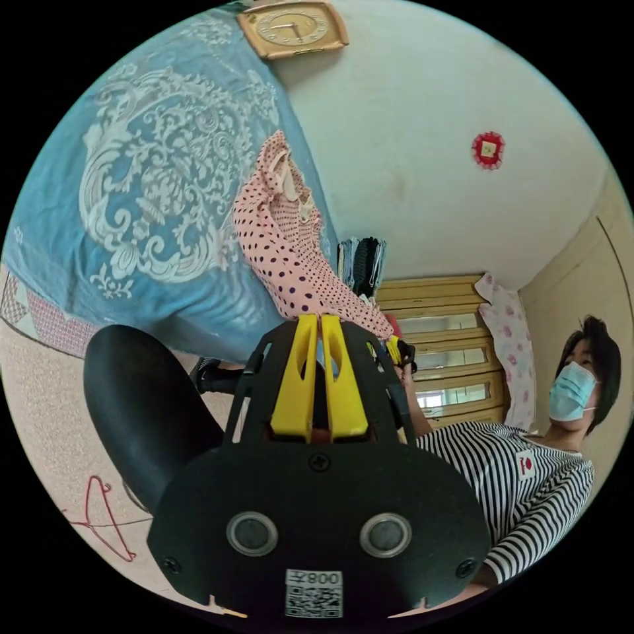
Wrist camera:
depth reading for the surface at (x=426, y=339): 237 cm
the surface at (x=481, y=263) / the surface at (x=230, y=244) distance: 328 cm
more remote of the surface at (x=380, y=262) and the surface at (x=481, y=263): the surface at (x=481, y=263)
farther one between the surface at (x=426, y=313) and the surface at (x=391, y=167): the surface at (x=426, y=313)
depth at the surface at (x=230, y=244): 37 cm
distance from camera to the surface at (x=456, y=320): 232 cm
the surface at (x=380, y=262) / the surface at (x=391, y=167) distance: 89 cm
